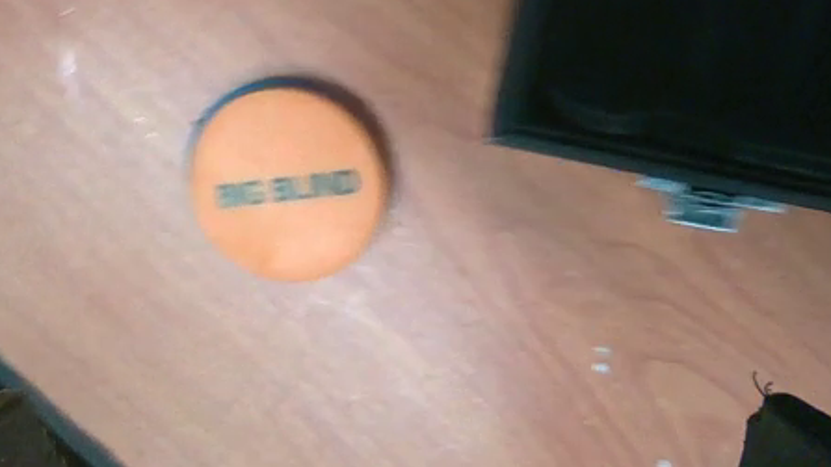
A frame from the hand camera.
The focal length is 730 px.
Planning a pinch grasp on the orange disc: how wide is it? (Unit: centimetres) 5 cm.
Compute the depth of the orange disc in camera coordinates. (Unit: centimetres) 17 cm.
